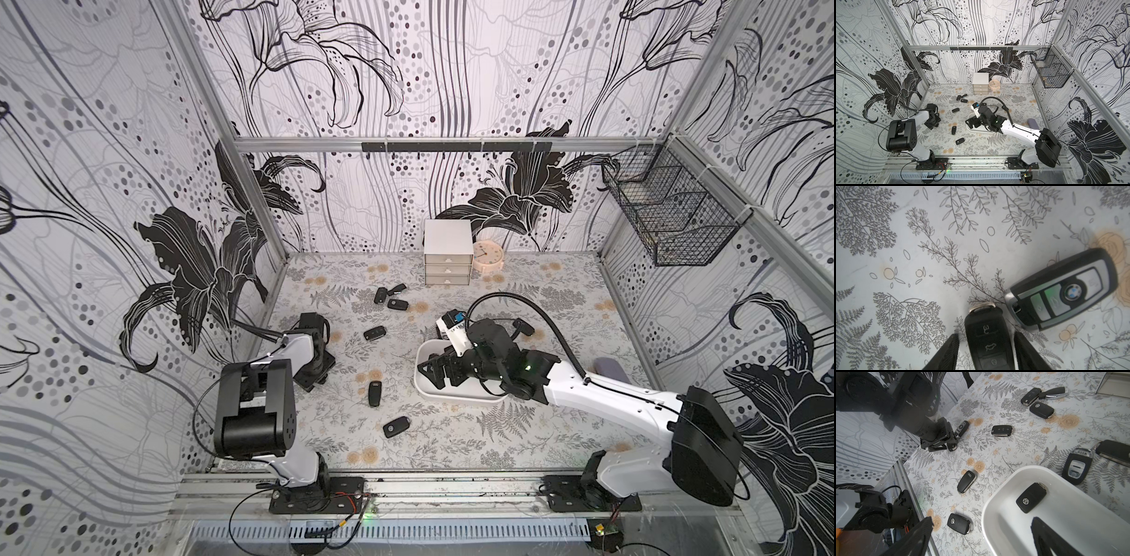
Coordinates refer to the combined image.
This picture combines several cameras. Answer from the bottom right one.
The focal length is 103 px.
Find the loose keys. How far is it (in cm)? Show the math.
Position in the image: (1002, 430)
Edge pixels: (991, 430), (1012, 430)
Apparent span = 1012 - 991 = 21 px
Physical span ≈ 6.6 cm
Distance from the camera = focal length · physical span / apparent span = 103 · 6.6 / 21 = 32.4 cm
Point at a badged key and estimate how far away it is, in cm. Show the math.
Position in the image: (1031, 497)
Edge pixels: (1020, 508), (1043, 486)
Apparent span = √((1043 - 1020)² + (508 - 486)²) = 32 px
Physical span ≈ 6.6 cm
Distance from the camera = focal length · physical span / apparent span = 103 · 6.6 / 32 = 21.2 cm
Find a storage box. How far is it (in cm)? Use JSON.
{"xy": [1082, 515], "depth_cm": 18.6}
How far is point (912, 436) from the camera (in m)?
0.540
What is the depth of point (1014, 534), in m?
0.219
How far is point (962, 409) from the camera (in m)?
0.486
